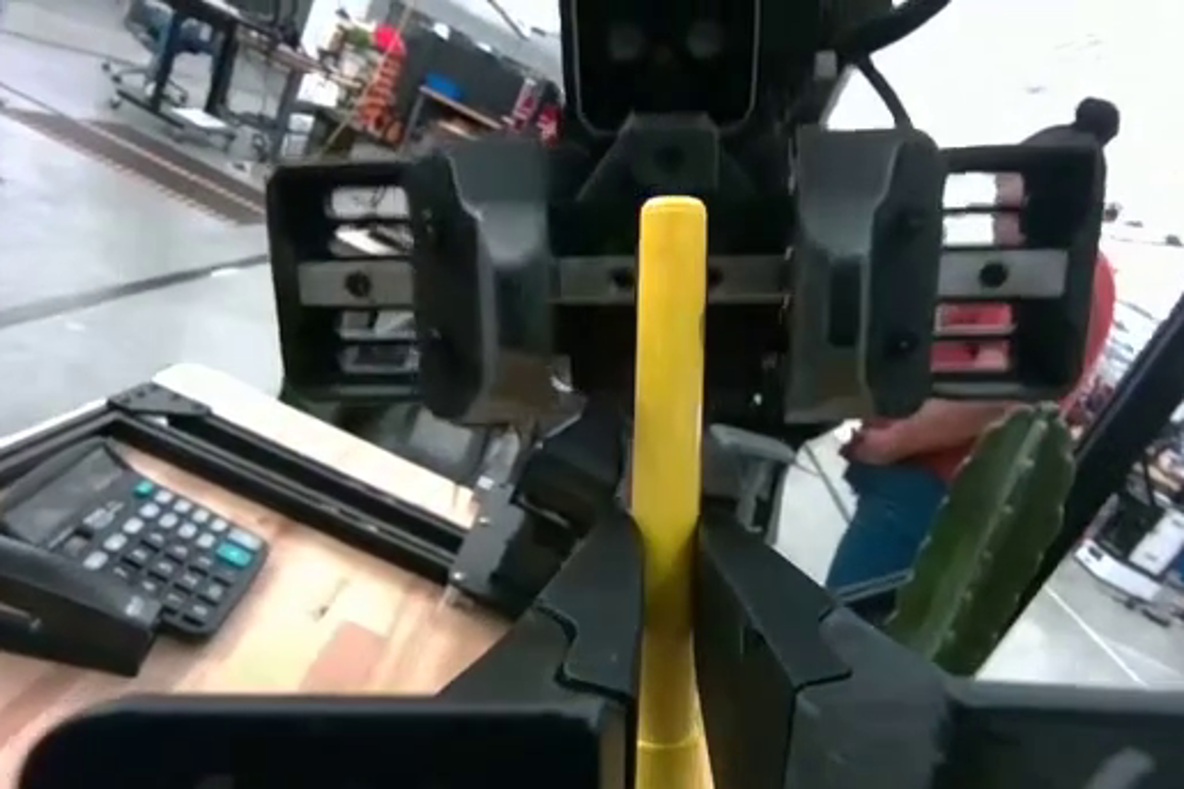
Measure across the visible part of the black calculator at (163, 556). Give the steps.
Actual size ≈ 15.1 cm
Endpoints: (30, 472), (236, 602)
Size in the image = √((236 − 30)² + (602 − 472)²) = 244 px
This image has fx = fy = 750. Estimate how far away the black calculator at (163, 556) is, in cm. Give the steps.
Distance from the camera = focal length × actual size / size in the image = 750 × 15.1 / 244 = 46.4 cm
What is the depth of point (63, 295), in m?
2.662
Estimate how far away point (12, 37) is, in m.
4.998
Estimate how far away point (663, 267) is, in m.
0.098
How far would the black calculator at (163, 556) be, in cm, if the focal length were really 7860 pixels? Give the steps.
Distance from the camera = focal length × actual size / size in the image = 7860 × 15.1 / 244 = 486.4 cm
